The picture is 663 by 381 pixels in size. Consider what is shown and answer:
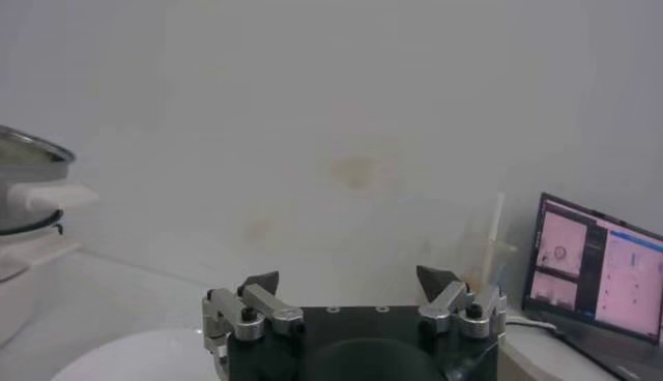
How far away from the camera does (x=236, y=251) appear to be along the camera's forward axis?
70.5cm

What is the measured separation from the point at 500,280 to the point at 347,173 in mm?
382

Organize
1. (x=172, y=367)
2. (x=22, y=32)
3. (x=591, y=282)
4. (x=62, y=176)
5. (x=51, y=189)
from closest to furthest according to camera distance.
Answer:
(x=51, y=189) → (x=62, y=176) → (x=172, y=367) → (x=22, y=32) → (x=591, y=282)

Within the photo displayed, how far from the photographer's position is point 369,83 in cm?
68.5

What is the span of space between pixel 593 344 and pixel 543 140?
0.42 meters

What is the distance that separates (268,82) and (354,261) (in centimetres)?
40.8

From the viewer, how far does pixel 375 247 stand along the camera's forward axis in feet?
2.42

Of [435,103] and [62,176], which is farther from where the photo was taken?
[435,103]

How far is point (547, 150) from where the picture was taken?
0.75 meters

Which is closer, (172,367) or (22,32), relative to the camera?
(172,367)

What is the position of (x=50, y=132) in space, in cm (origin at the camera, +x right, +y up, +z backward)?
(-54.9, 12.5, -65.2)

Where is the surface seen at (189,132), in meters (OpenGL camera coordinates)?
(-0.285, 0.127, -0.667)

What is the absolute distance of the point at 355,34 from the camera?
66.8 centimetres

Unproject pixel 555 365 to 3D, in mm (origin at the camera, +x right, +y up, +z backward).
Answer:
(301, -230, -459)

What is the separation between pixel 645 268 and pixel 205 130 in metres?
1.00

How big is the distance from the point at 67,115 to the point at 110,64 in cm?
12.8

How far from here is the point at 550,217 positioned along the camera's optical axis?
2.343 feet

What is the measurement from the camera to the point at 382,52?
0.68m

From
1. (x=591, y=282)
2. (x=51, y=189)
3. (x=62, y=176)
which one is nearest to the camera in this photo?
(x=51, y=189)

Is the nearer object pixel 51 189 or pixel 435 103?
pixel 51 189

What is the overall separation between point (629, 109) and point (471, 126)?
1.272ft

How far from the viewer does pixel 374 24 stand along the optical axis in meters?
0.67

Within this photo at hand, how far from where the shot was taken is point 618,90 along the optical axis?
75.7cm
